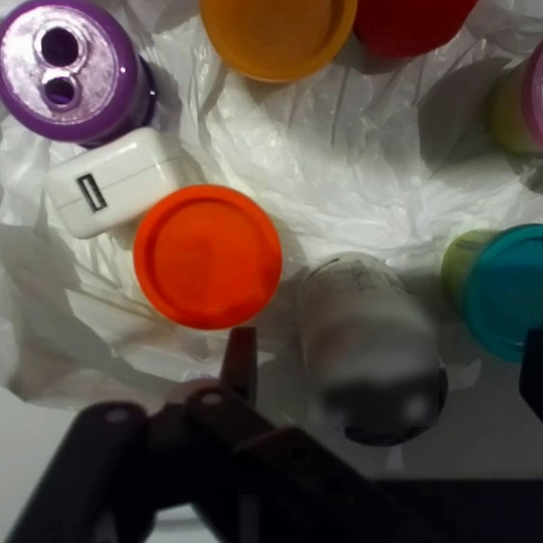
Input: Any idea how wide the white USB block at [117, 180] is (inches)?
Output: 1.1 in.
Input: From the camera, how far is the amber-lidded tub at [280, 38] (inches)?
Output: 7.1 in.
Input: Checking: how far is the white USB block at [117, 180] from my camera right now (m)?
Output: 0.193 m.
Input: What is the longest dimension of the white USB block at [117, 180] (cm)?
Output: 4.6 cm.
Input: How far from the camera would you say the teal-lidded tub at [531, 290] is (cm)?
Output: 20.1 cm.
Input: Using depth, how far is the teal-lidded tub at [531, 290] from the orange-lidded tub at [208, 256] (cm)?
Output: 11.7 cm.
